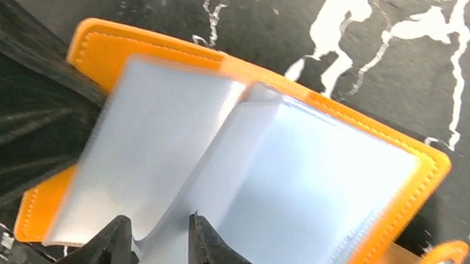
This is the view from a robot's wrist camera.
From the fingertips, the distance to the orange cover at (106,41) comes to 0.068 m.
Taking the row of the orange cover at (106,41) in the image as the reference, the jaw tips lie below it.
